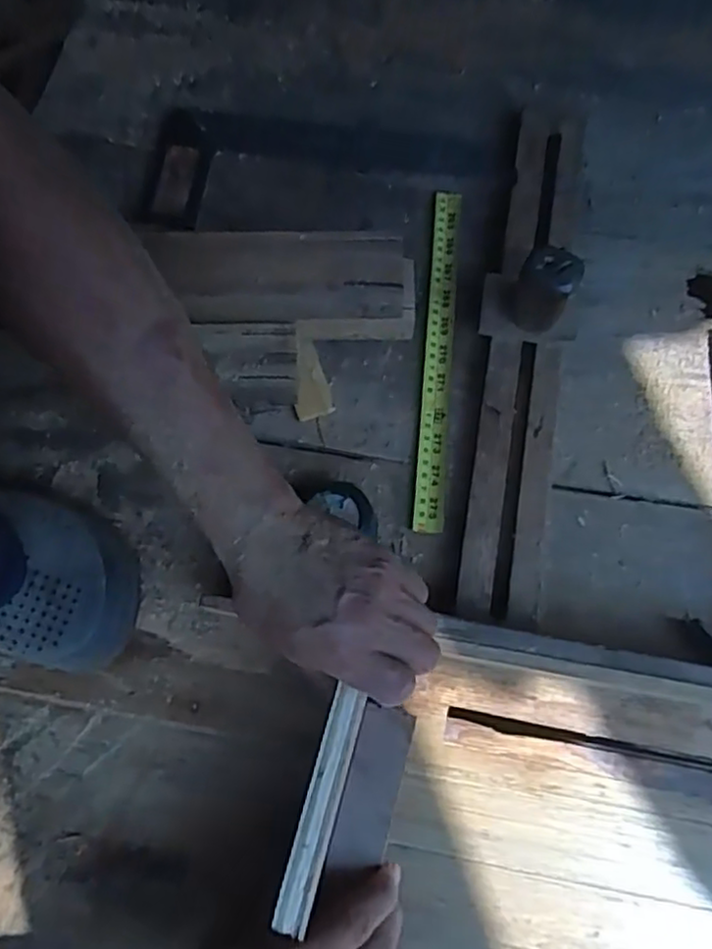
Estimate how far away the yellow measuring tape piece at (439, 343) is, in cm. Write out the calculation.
Edges: (445, 192), (427, 534)
Real size ≈ 27.9 cm
Apparent size = √((445 - 427)² + (534 - 192)²) = 342 px
Focal length ≈ 680 px
Depth = focal length · real size / apparent size = 680 · 27.9 / 342 = 55.5 cm
